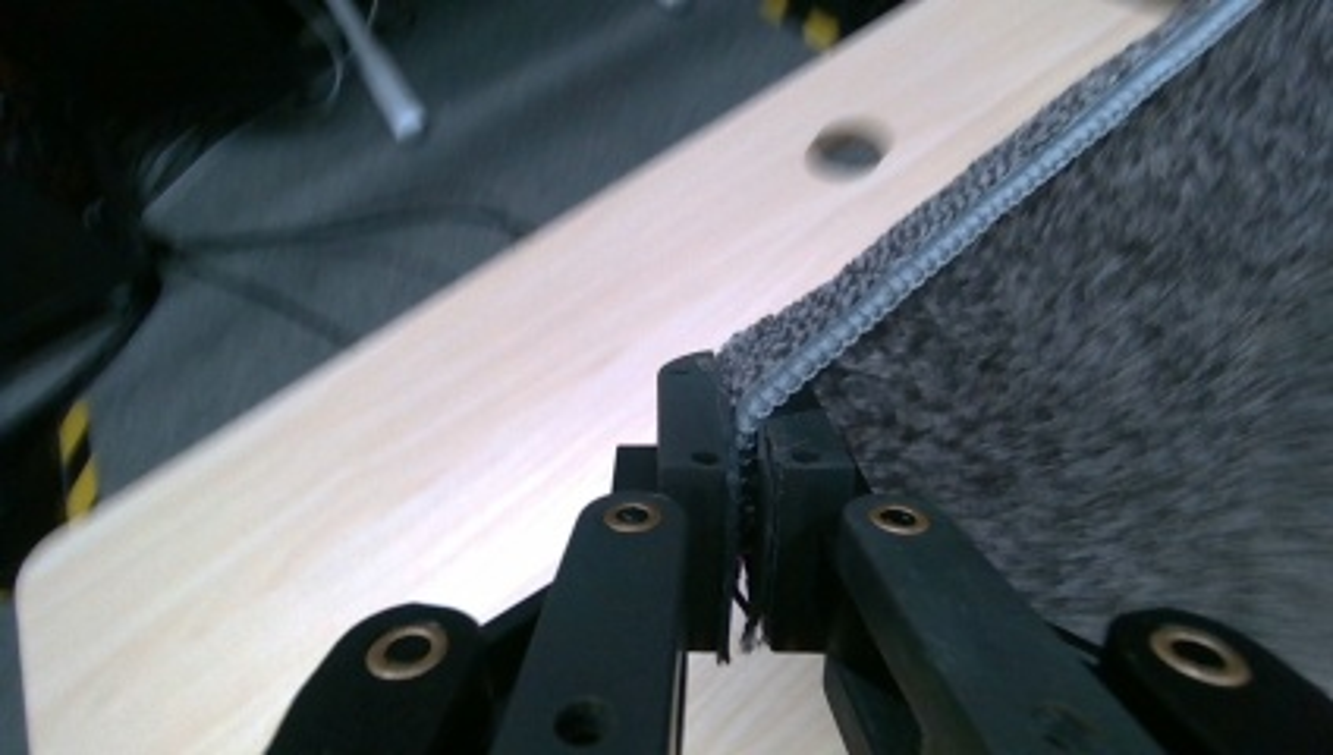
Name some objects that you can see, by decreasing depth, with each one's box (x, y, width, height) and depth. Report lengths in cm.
black cable: [167, 201, 367, 57], 144.4 cm
black cable: [173, 258, 185, 91], 133.6 cm

